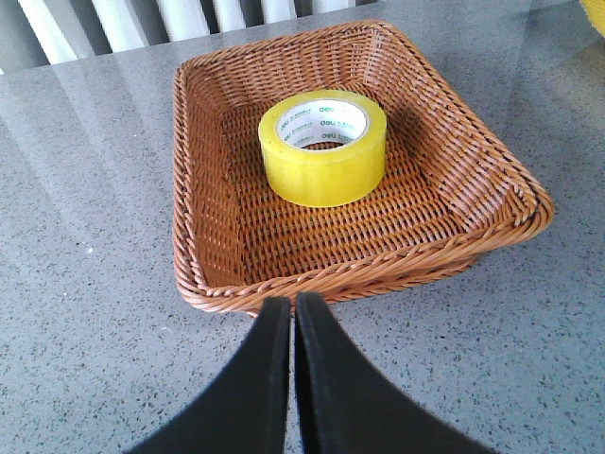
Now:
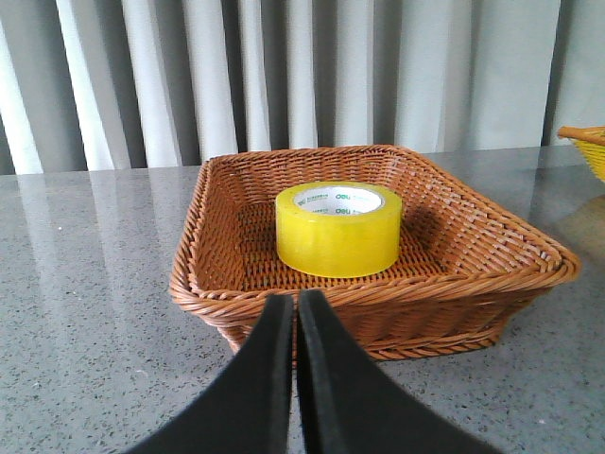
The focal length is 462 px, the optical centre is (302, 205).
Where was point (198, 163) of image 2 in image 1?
[166, 39]
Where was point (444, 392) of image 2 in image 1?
[426, 323]
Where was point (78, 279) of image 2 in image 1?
[83, 225]
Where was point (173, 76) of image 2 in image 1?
out of view
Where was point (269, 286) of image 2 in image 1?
[265, 222]
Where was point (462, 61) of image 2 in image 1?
out of view
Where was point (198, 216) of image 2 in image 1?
[184, 170]
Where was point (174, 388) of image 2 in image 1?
[197, 343]
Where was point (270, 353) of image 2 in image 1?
on the gripper
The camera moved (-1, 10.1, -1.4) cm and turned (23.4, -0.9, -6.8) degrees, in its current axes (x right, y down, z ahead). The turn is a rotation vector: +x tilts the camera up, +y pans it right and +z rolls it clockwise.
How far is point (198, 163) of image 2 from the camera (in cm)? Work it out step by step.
Same point in image 1: (166, 39)
Lens distortion: small
With the camera's turn undone = (166, 39) rotated by (-23.4, 0.9, 6.8) degrees = (191, 221)
Parallax in y = 221 − 163 = 58 px
Pixels from centre = 221 − 205 = 16 px
Depth = (focal length × move down − pixels from centre × move ahead) / parallax = (462 × 10.1 − 16 × (-1.4)) / 58 = (4666.2 − (-22.4)) / 58 = 4688.6 / 58 = 80.8 cm
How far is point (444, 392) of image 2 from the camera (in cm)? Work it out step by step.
Same point in image 1: (426, 323)
Lens distortion: small
With the camera's turn undone = (426, 323) rotated by (-23.4, 0.9, 6.8) degrees = (432, 583)
Parallax in y = 583 − 392 = 191 px
Pixels from centre = 583 − 205 = 378 px
Depth = (focal length × move down − pixels from centre × move ahead) / parallax = (462 × 10.1 − 378 × (-1.4)) / 191 = (4666.2 − (-529.2)) / 191 = 5195.4 / 191 = 27.2 cm
